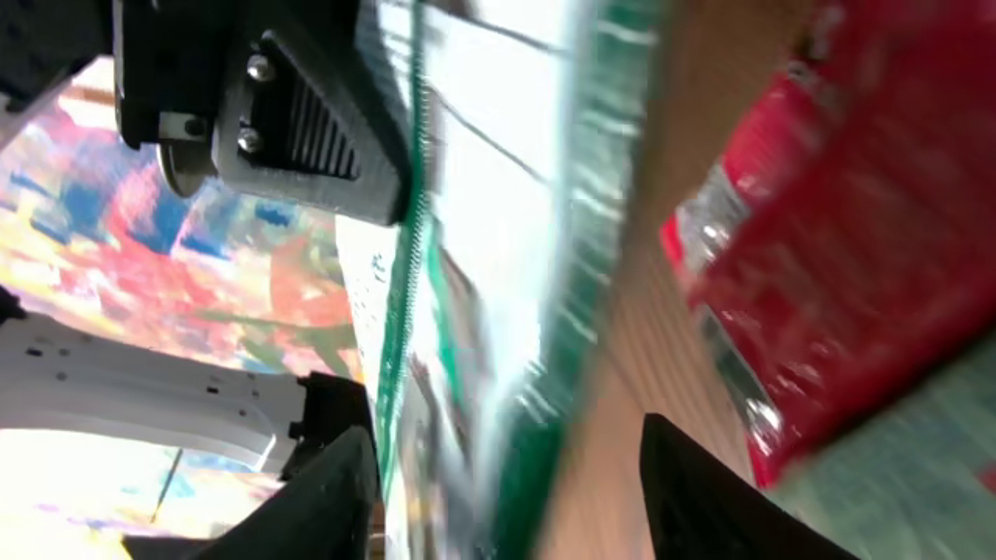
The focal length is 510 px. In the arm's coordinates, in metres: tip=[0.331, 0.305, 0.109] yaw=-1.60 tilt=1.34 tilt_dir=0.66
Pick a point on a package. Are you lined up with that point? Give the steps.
Package: at (842, 293)
Spot straight below the gripper: (848, 474)
Offset right in the picture ≈ 0.014 m
Offset up in the picture ≈ 0.042 m
Picture right, in the arm's axes = (cos(yaw), sin(yaw)) = (cos(-1.60), sin(-1.60)) = (-0.029, -1.000)
Picture up, in the arm's axes = (-sin(yaw), cos(yaw)) = (1.000, -0.029)
Move = offset right · picture right + offset up · picture up = 0.014 · (-0.029, -1.000) + 0.042 · (1.000, -0.029) = (0.042, -0.015) m
Target = tip + move = (0.331, 0.305) + (0.042, -0.015) = (0.373, 0.290) m
Length of the move = √(0.042² + (-0.015)²) = 0.045 m
Lined up (within 0.02 m)? 0.045 ≥ 0.02, so no
